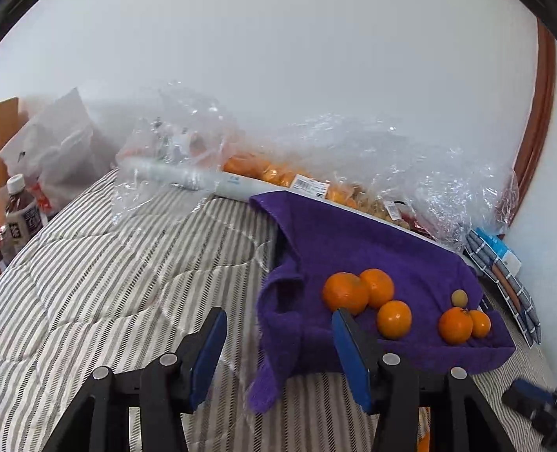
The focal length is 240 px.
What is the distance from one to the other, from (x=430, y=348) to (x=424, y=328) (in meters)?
0.073

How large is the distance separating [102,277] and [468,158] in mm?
537

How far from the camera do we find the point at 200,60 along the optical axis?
35.3cm

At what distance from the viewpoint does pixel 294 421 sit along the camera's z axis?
111 mm

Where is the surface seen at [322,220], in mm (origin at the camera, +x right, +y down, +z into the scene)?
(56, -7, 303)

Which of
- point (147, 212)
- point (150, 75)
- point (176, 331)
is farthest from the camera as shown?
point (150, 75)

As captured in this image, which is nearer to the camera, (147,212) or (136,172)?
(136,172)

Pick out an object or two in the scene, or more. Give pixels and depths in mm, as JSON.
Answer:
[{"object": "purple towel", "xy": [362, 246], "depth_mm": 304}, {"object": "striped bed", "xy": [99, 261], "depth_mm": 170}]

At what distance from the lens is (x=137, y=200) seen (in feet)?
0.687

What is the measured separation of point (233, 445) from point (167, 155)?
0.281 meters

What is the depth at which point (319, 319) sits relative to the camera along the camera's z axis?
0.183 metres

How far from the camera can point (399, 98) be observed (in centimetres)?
39.6

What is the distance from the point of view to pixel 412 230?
0.386m

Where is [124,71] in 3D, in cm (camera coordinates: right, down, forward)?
(-31.2, -32.7, 34.1)

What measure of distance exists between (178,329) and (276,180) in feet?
0.947

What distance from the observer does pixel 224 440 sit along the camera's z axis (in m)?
0.091

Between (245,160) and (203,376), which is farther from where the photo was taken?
(245,160)

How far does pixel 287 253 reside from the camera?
210 millimetres
